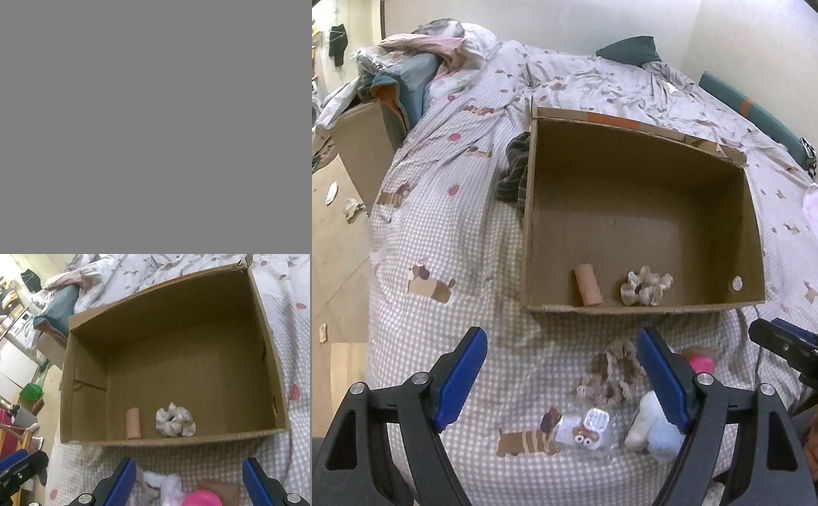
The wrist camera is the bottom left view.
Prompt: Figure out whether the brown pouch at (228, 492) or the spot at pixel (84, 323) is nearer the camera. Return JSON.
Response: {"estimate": "brown pouch at (228, 492)"}

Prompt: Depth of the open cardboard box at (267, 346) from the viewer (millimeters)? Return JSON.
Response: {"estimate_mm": 161}

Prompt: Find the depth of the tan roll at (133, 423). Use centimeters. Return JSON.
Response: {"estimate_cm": 29.4}

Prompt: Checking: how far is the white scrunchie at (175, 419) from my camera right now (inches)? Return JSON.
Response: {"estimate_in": 9.3}

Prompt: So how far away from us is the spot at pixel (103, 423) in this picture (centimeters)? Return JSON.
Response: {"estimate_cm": 33.1}

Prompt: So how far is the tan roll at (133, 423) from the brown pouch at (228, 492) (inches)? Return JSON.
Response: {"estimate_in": 6.9}

